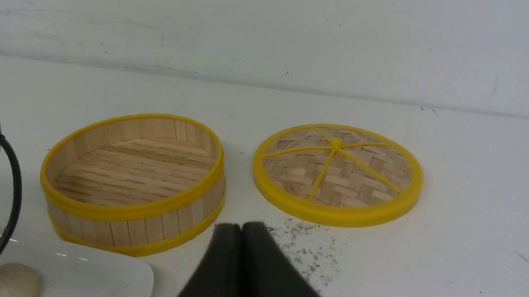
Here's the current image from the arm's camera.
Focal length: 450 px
The camera is separated from the bamboo basket seen at (134, 180) by 55.5 cm.
The camera's distance to the off-white bun seen at (11, 284) comes out to 41.1 cm.
The bamboo basket seen at (134, 180) has a width of 20.4 cm.
